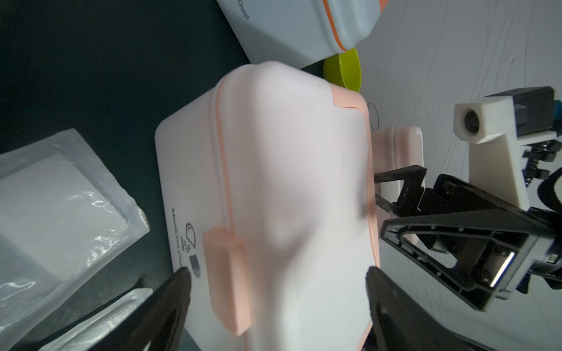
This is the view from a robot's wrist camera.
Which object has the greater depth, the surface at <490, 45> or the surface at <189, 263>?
the surface at <490, 45>
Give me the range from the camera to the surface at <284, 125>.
4.0 inches
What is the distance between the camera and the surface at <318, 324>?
4.6 inches
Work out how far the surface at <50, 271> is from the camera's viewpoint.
5.4 inches
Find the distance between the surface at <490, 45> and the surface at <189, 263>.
26.0 inches
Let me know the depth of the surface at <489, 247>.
5.9 inches
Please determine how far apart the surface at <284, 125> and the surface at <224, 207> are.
2.1 inches
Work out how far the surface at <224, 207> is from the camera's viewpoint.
4.3 inches
